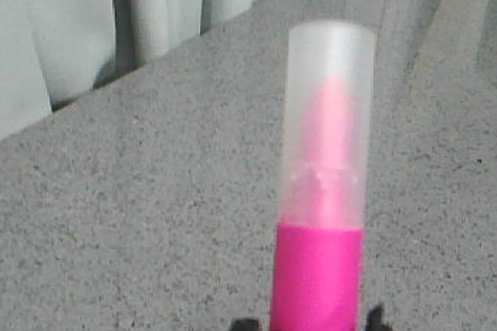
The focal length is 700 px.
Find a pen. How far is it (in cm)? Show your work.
Position in the image: (330, 57)
Endpoints: (273, 280), (358, 286)
Size in the image = √((358 - 273)² + (286 - 280)²) = 85 px
True size ≈ 1.3 cm
Distance from the camera = focal length × true size / size in the image = 700 × 1.3 / 85 = 10.7 cm
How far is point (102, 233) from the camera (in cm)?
36.3
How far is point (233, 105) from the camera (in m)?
0.495
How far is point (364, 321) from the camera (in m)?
0.337
